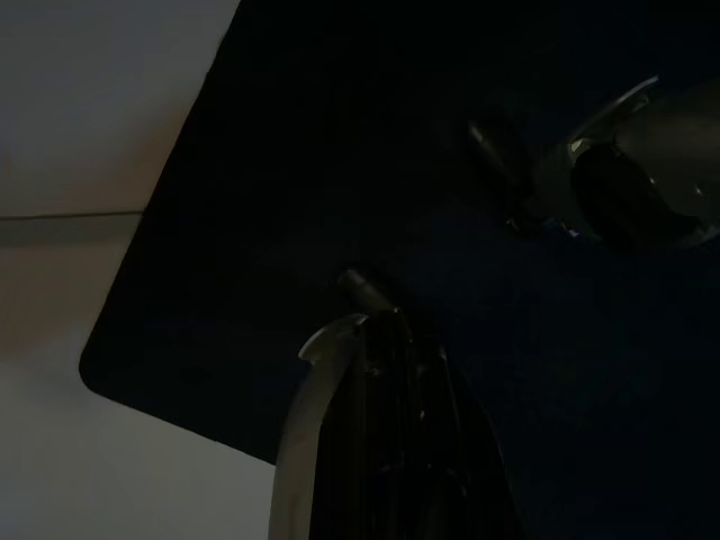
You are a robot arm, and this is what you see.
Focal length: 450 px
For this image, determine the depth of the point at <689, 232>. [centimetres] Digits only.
26.9
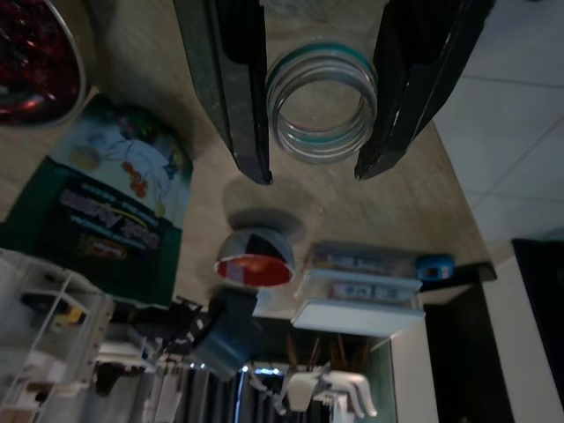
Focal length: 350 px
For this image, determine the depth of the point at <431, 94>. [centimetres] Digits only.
7.1
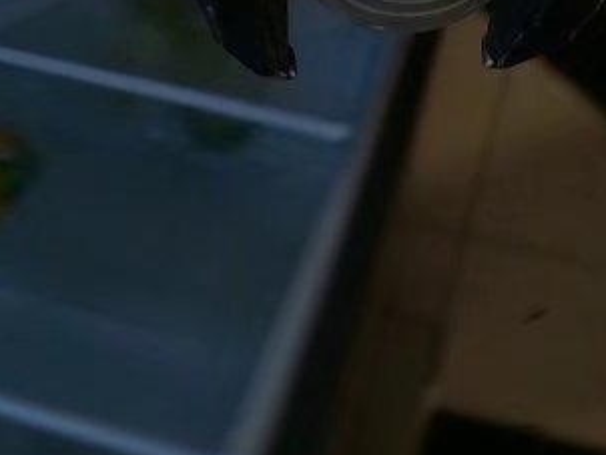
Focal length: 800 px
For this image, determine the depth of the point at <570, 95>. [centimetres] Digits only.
83.0
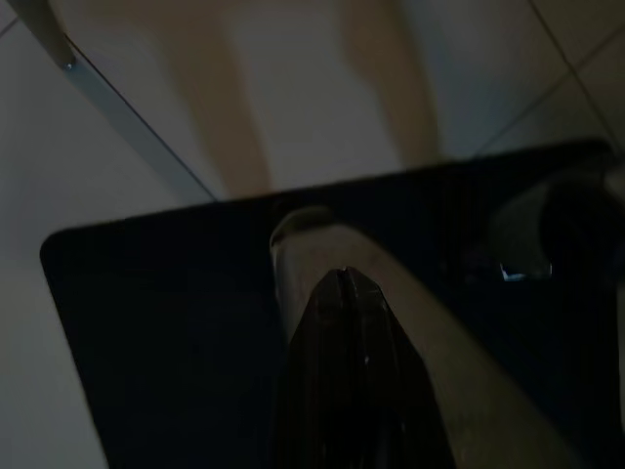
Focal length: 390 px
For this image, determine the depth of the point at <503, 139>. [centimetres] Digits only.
67.0
